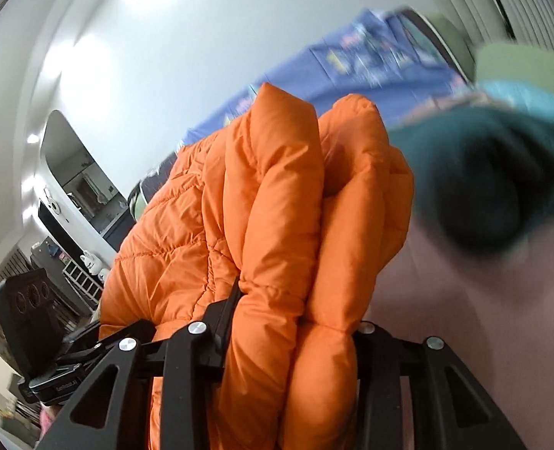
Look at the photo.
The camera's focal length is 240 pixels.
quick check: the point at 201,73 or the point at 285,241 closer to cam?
The point at 285,241
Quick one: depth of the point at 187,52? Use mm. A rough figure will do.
1047 millimetres
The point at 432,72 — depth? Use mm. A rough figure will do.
680 millimetres
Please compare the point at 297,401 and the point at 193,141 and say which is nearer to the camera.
The point at 297,401
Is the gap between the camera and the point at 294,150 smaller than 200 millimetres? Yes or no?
Yes
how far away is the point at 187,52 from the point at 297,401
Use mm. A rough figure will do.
1547 millimetres
